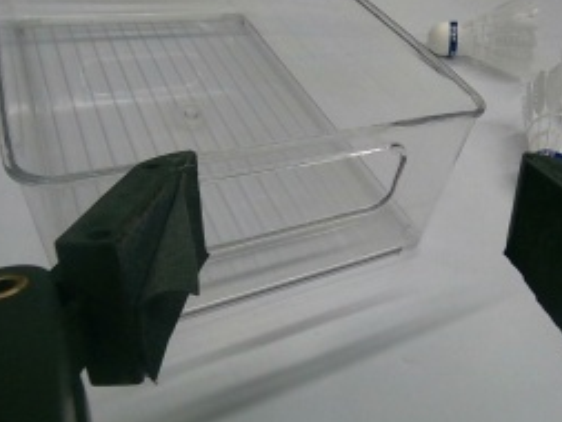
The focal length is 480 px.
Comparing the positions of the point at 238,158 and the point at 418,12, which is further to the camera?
the point at 418,12

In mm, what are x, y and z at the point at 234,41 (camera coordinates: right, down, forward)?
(-32, -123, 355)

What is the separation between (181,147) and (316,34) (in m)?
0.104

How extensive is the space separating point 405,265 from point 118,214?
16.1 cm

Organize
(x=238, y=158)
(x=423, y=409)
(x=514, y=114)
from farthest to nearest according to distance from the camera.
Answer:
(x=514, y=114), (x=423, y=409), (x=238, y=158)

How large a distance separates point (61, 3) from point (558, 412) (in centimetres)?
39.1

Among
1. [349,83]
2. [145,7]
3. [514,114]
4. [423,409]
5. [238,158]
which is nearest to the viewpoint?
[238,158]

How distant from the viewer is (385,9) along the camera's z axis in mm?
439

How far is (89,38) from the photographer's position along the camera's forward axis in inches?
12.98

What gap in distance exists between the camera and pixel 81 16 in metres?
0.349

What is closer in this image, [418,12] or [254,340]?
[254,340]

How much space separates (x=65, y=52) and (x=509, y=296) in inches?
11.51

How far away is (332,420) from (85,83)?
0.233 metres

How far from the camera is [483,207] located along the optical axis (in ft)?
0.830

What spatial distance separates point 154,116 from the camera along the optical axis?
276 mm

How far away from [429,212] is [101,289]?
16.4cm

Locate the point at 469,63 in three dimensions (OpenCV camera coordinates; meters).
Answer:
(0.155, -0.121, 0.382)

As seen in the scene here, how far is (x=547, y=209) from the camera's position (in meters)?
0.091

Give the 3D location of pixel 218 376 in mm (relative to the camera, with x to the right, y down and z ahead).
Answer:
(-21, 58, 171)

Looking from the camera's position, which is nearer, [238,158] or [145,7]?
[238,158]

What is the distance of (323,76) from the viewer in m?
0.287

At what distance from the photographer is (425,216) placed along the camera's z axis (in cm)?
21.2

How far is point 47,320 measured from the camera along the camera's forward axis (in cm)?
6.8
